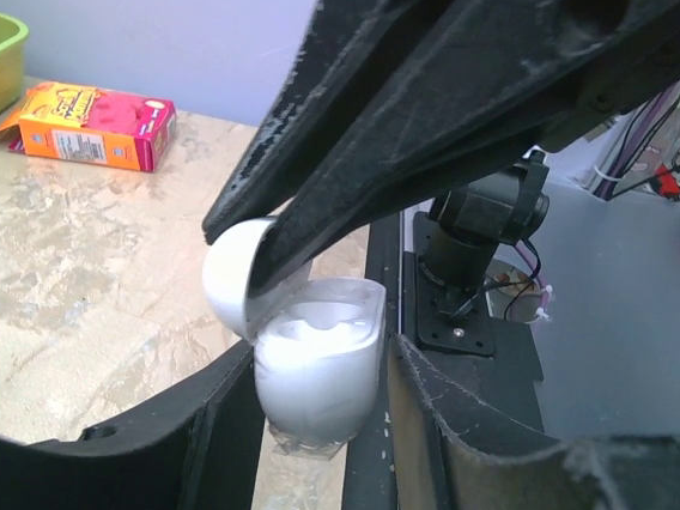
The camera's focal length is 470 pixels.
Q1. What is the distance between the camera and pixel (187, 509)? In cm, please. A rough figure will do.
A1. 7 cm.

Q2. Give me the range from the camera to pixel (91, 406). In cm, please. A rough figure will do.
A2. 31 cm.

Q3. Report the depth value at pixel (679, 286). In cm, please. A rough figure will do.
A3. 53 cm.

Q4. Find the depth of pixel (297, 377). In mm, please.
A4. 84 mm.

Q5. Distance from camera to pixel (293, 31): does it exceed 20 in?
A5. Yes.

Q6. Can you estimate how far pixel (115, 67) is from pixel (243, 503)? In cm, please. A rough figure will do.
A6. 70 cm.

